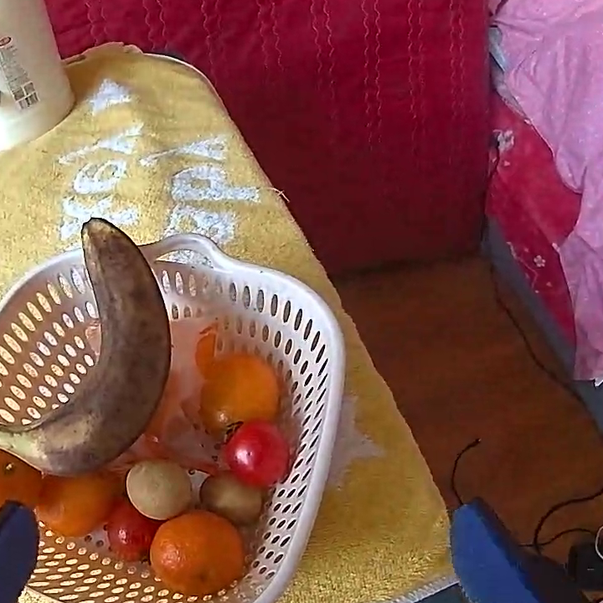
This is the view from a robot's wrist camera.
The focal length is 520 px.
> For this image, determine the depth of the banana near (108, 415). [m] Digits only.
0.200
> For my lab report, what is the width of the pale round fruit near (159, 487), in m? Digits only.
0.029
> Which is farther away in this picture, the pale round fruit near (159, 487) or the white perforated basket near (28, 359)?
white perforated basket
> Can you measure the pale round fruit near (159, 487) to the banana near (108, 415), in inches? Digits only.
1.5
